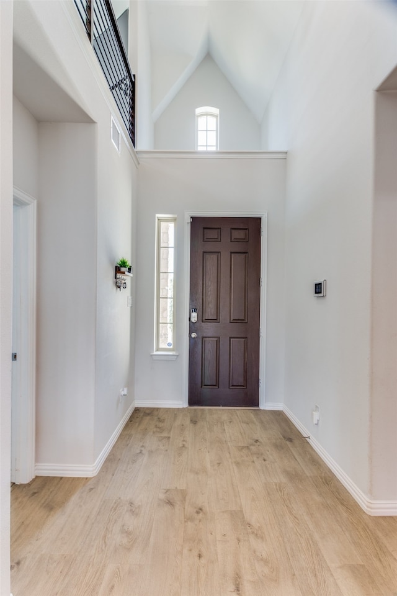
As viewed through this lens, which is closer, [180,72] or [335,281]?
[335,281]

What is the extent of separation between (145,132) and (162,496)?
437 cm

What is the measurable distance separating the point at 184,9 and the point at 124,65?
219 centimetres

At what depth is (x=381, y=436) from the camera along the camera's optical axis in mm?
1795

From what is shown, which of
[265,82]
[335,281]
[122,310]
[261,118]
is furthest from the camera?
[261,118]

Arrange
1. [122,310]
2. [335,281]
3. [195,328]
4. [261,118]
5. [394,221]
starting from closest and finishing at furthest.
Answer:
1. [394,221]
2. [335,281]
3. [122,310]
4. [195,328]
5. [261,118]

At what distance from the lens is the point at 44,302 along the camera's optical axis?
83.8 inches

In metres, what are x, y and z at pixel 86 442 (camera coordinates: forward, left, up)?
(2.14, 0.77, -1.00)

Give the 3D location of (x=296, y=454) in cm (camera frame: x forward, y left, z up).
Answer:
(248, -78, -125)

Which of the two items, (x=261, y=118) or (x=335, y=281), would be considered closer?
(x=335, y=281)

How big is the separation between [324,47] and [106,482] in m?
3.59

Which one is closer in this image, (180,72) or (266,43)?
(266,43)

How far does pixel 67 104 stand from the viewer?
6.15ft

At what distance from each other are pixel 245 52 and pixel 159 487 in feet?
16.5

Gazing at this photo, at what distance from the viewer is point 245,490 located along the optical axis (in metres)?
2.00

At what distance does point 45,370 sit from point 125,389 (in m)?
0.95

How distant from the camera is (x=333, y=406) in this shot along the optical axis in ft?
7.41

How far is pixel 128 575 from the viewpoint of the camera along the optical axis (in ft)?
4.53

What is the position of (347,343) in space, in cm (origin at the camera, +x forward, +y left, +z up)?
(207, -100, -30)

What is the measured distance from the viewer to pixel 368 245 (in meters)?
1.83

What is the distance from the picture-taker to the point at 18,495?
6.31 ft

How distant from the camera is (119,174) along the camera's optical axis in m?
2.73

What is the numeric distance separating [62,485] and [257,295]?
2.52 metres
